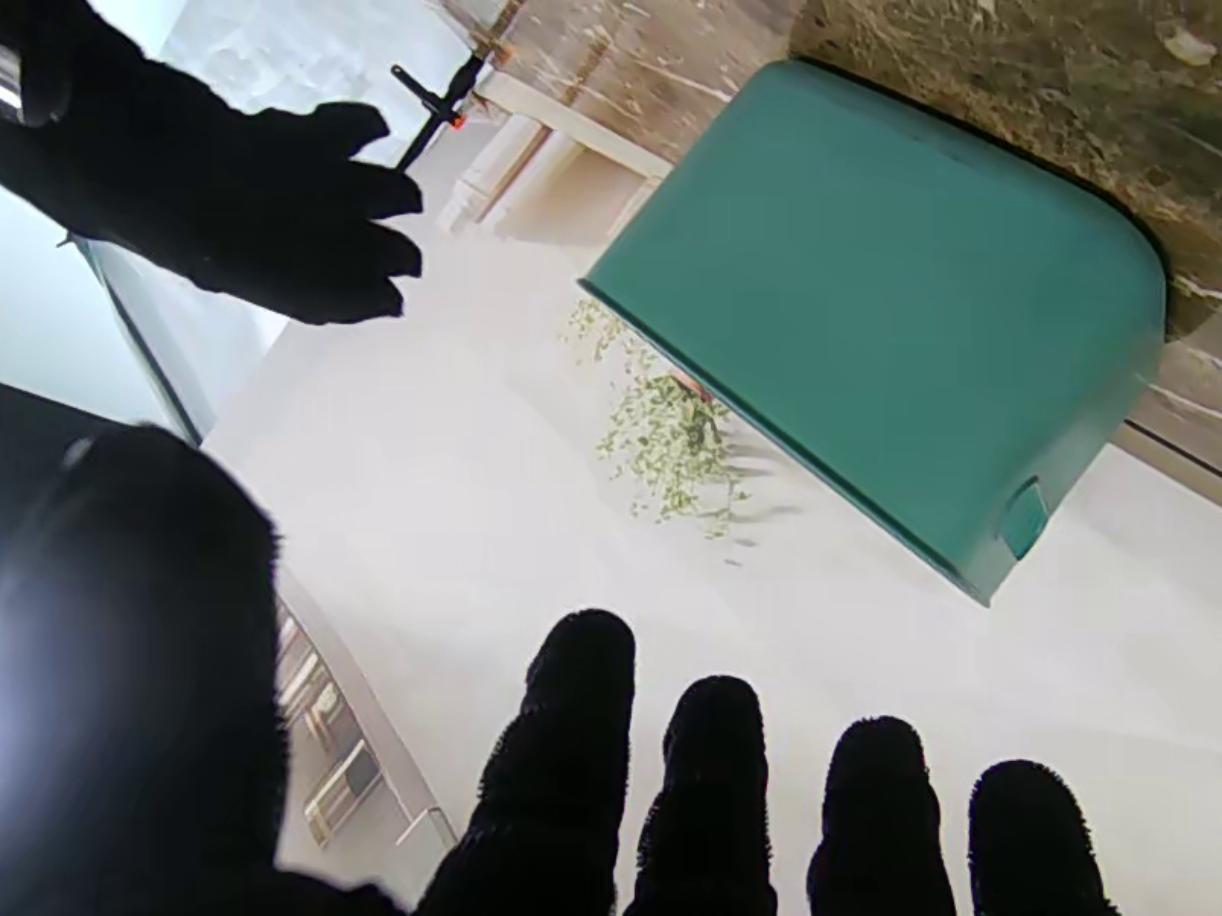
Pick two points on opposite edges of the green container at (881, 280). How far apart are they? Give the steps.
Actual size ≈ 14.3 cm
Edges: (783, 444), (1011, 154)
Size in pixels = √((1011 - 783)² + (444 - 154)²) = 369 px
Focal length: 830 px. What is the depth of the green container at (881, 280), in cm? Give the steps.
Distance from the camera = focal length × actual size / size in pixels = 830 × 14.3 / 369 = 32.2 cm
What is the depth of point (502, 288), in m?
0.952
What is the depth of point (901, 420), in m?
0.324
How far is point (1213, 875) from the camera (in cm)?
50.2
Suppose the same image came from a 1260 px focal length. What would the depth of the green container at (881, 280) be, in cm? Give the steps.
Distance from the camera = focal length × actual size / size in pixels = 1260 × 14.3 / 369 = 48.8 cm
